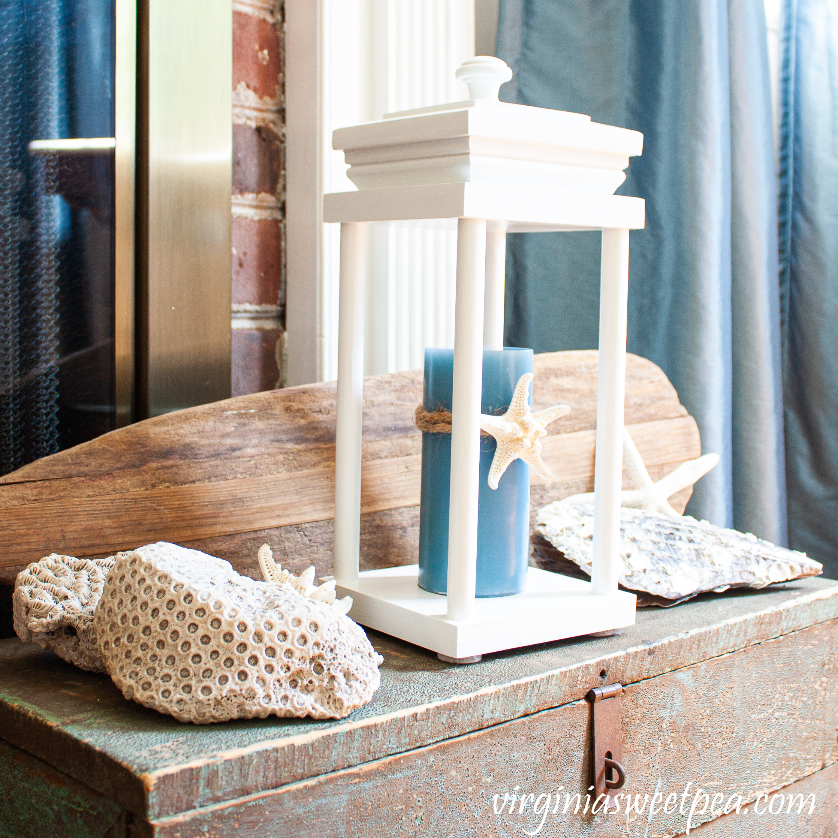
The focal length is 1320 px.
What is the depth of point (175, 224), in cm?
128.5
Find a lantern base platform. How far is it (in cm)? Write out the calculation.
Location: (490, 618)
Opposite edges: (339, 595), (633, 615)
Size in the image = √((633 − 339)² + (615 − 595)²) = 295 px
Real size ≈ 23.1 cm
Distance = focal length × real size ÷ size in the image = 1320 × 23.1 ÷ 295 = 103.4 cm
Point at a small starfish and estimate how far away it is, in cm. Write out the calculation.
Location: (520, 432)
Opposite edges: (496, 488), (531, 373)
Size in the image = √((531 − 496)² + (488 − 373)²) = 120 px
Real size ≈ 9.3 cm
Distance = focal length × real size ÷ size in the image = 1320 × 9.3 ÷ 120 = 102.3 cm
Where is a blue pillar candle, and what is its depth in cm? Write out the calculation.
Location: (493, 502)
Opposite edges: (478, 596), (483, 351)
Size in the image = √((483 − 478)² + (596 − 351)²) = 245 px
Real size ≈ 19.6 cm
Distance = focal length × real size ÷ size in the image = 1320 × 19.6 ÷ 245 = 105.6 cm
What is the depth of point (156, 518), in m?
1.10
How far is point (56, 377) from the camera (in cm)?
123.1
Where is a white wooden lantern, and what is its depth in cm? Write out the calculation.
Location: (483, 203)
Opposite edges: (478, 655), (483, 56)
Size in the image = √((483 − 478)² + (655 − 56)²) = 599 px
Real size ≈ 45.7 cm
Distance = focal length × real size ÷ size in the image = 1320 × 45.7 ÷ 599 = 100.7 cm
